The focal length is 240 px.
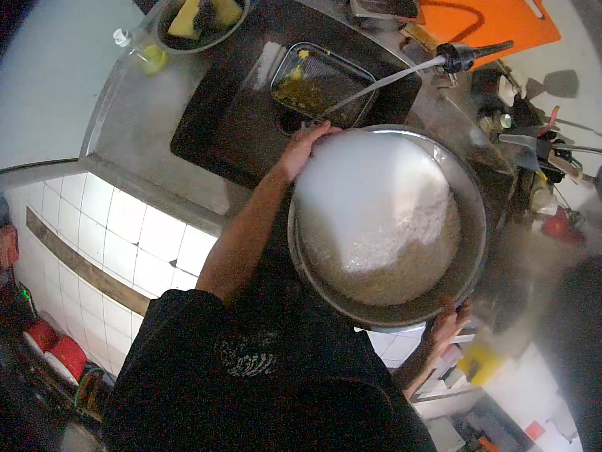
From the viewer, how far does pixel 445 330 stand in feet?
1.044

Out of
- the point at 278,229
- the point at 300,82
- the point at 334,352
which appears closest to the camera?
the point at 334,352

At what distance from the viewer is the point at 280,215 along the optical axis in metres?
0.418

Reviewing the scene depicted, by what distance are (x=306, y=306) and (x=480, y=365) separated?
8.446ft

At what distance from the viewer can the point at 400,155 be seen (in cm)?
42.0

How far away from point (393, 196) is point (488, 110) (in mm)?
481

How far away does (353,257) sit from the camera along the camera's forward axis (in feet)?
1.499

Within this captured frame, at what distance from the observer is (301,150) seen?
16.34 inches

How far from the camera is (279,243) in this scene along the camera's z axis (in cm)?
41.6

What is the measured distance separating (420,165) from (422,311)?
318mm

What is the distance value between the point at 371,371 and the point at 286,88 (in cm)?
77.5

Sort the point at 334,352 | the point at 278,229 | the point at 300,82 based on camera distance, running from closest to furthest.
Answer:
the point at 334,352 < the point at 278,229 < the point at 300,82

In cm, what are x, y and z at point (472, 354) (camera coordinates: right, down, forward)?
(164.9, 131.2, 163.3)

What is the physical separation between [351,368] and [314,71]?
784 millimetres

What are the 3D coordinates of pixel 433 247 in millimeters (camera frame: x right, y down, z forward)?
(273, 47, 439)

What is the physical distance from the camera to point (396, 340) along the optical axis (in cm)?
180.8

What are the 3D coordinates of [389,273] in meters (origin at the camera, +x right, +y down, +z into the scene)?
(0.180, 0.098, 0.455)

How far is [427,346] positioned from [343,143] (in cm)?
40.0

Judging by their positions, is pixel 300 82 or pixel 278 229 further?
pixel 300 82

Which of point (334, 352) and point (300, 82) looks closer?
point (334, 352)

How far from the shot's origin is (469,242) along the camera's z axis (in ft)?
1.393

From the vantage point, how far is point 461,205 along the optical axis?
0.434m
